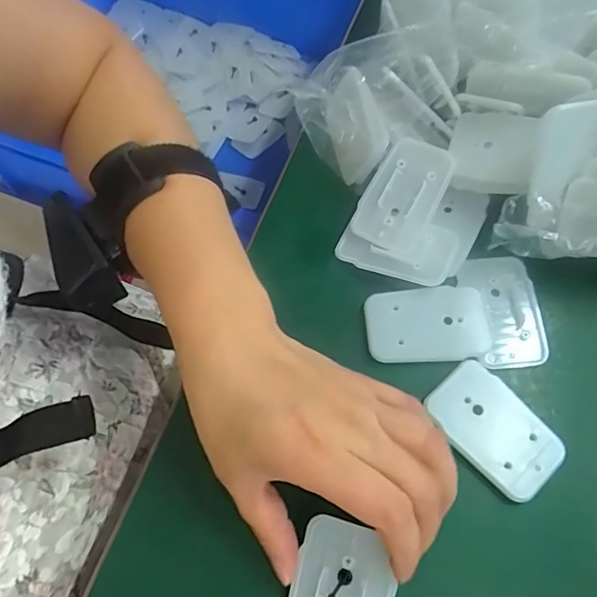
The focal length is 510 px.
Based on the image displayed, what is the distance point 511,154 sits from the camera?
28.5 cm

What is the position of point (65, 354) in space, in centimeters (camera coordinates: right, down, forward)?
(-14.7, 3.5, 32.8)

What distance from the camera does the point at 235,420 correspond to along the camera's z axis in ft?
0.716

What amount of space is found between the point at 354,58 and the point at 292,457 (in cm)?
23.9

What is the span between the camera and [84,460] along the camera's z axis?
12.05 inches

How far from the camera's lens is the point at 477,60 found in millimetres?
282

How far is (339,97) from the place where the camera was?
1.061 ft

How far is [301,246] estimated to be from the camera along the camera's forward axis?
1.064ft

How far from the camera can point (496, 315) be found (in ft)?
0.963

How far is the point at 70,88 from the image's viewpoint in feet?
0.879

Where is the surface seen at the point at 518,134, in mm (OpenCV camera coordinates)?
(128, -95, 288)

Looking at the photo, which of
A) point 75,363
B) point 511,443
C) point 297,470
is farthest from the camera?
point 75,363

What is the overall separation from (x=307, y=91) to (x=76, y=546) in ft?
1.004

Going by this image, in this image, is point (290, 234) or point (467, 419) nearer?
point (467, 419)

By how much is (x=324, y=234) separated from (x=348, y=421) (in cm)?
13.6

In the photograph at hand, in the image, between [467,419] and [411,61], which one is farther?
[411,61]

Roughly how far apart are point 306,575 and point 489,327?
16.2cm

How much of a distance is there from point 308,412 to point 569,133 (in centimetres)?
19.9

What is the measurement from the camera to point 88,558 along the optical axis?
30.9 cm

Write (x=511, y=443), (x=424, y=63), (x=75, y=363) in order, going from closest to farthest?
(x=511, y=443), (x=424, y=63), (x=75, y=363)

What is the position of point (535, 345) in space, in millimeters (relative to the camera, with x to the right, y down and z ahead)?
(135, 27, 284)

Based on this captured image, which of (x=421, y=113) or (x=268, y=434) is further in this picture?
(x=421, y=113)

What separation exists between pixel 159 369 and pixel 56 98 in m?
0.211
